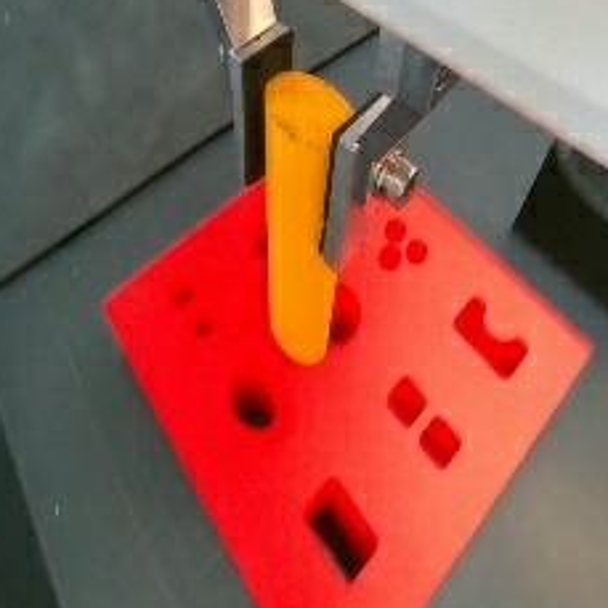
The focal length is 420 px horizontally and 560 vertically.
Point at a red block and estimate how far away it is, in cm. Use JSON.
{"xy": [351, 484], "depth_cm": 22.9}
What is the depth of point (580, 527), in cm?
26.2
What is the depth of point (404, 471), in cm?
23.1
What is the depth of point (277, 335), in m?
0.20
